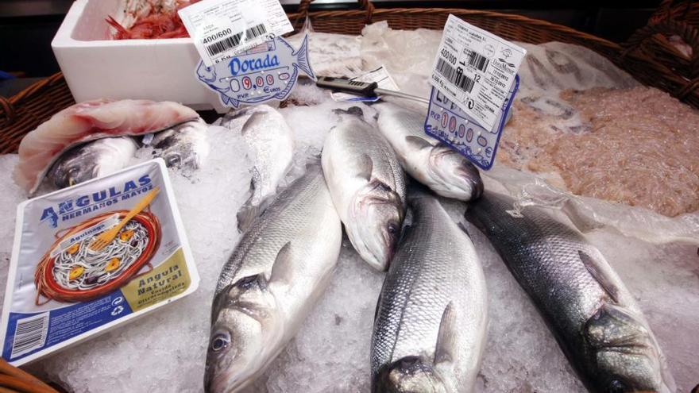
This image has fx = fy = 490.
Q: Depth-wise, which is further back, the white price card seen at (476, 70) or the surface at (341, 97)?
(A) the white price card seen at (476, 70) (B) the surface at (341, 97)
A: (B)
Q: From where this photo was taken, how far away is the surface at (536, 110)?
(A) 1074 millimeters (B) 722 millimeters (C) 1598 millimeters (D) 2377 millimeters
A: (B)
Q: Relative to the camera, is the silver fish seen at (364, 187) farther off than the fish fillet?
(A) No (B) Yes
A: (A)
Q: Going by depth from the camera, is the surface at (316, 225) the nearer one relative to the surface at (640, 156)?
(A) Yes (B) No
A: (A)
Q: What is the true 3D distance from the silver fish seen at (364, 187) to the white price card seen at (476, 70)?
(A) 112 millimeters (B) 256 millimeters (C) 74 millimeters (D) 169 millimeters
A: (D)
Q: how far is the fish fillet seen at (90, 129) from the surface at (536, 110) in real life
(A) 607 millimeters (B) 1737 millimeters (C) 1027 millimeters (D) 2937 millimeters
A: (A)
